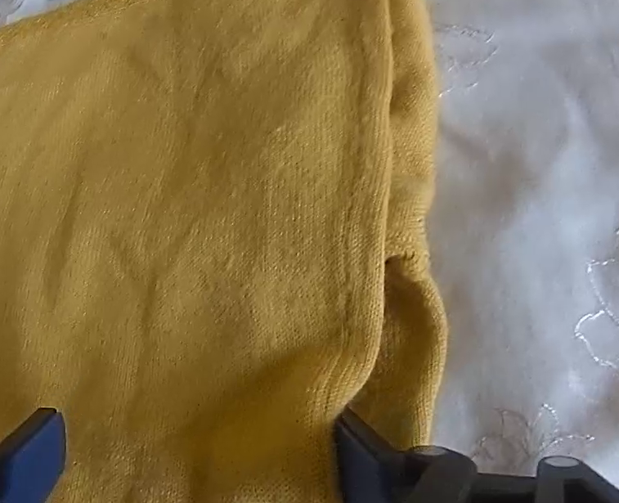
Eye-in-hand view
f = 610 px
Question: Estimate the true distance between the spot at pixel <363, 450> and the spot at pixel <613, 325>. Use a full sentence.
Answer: From the spot at pixel <363, 450> to the spot at pixel <613, 325> it is 0.086 metres.

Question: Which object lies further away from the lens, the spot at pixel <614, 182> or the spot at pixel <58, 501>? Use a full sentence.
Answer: Of the spot at pixel <614, 182> and the spot at pixel <58, 501>, the one sitting further away is the spot at pixel <614, 182>.

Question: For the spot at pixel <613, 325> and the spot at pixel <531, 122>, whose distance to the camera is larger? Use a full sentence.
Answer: Of the spot at pixel <613, 325> and the spot at pixel <531, 122>, the more remote from the camera is the spot at pixel <531, 122>.

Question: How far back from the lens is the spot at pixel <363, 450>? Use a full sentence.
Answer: The spot at pixel <363, 450> is at a depth of 0.110 metres.

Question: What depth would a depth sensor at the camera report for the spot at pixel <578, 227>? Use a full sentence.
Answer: The z-distance from the camera to the spot at pixel <578, 227> is 0.168 metres.

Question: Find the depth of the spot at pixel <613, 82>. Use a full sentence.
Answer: The spot at pixel <613, 82> appears at a camera distance of 0.189 metres.

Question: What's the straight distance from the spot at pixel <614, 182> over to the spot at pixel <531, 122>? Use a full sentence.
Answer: The spot at pixel <614, 182> and the spot at pixel <531, 122> are 0.034 metres apart.

